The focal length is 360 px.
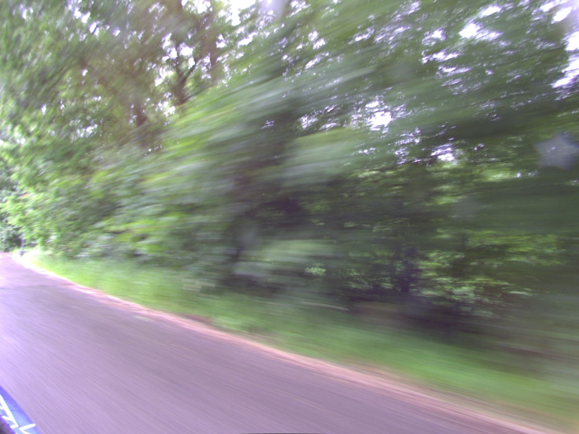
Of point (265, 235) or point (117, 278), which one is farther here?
point (117, 278)

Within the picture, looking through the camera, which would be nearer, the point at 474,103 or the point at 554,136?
the point at 474,103

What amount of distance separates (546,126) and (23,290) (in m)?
10.8

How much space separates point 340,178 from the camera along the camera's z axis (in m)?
3.16

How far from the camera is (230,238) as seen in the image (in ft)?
16.6

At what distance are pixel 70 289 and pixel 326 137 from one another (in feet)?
27.7

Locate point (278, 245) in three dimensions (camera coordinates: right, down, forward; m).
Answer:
(-0.16, 0.39, 5.12)

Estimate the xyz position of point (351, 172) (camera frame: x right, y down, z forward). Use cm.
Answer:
(55, -38, 318)

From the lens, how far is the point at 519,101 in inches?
105

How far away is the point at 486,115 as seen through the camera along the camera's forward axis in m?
2.50

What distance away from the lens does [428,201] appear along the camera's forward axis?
29.6 feet

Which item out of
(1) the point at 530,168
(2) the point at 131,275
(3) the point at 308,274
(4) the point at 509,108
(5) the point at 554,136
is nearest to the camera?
(4) the point at 509,108

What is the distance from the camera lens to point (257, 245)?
602 centimetres

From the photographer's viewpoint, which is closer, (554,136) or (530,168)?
(554,136)

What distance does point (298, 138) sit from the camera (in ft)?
13.7

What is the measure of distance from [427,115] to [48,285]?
418 inches

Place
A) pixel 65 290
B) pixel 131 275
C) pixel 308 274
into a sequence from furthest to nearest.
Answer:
pixel 65 290 > pixel 131 275 > pixel 308 274

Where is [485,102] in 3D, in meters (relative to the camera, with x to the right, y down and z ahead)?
(1.43, -0.81, 2.65)

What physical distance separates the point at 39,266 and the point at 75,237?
259cm

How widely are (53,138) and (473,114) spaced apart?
50.4 feet

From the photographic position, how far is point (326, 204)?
7.21 metres

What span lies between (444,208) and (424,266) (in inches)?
52.1

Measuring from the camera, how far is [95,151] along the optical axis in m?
11.8
